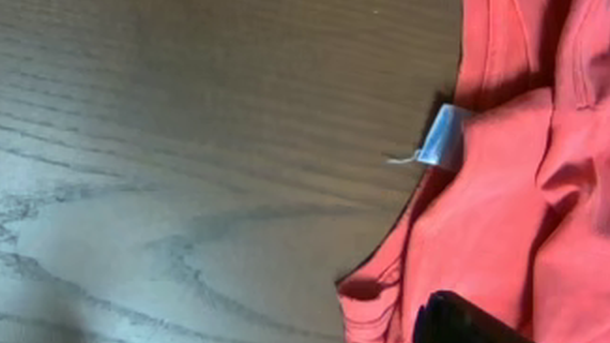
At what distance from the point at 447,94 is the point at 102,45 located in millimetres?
173

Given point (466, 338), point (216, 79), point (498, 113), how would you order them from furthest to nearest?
1. point (498, 113)
2. point (216, 79)
3. point (466, 338)

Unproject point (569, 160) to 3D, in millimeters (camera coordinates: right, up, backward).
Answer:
(131, 7, -332)

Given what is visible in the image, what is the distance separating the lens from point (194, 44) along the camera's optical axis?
27.0cm

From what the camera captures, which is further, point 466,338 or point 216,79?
point 216,79

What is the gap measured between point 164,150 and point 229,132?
3.2cm

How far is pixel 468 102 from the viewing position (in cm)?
32.5

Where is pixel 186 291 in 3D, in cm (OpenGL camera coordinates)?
(-6.0, -6.0, -30.7)

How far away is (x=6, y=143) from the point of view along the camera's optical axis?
0.836ft

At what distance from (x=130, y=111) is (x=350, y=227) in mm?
129

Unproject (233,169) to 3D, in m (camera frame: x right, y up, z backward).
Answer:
(-0.035, 0.001, -0.295)

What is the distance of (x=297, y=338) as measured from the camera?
0.337 m

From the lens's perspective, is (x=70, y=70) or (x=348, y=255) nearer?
(x=70, y=70)

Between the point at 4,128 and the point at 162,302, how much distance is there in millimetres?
116

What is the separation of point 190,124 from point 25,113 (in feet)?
0.246

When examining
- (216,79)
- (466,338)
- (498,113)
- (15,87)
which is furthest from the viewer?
(498,113)

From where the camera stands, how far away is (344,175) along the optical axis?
316 millimetres

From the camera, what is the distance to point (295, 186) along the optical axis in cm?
30.9

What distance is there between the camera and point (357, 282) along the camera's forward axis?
0.333 m

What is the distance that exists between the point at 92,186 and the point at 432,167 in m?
0.172

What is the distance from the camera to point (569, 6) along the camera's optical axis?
323 millimetres

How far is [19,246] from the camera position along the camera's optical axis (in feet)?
0.890

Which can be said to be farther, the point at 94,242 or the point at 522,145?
the point at 522,145
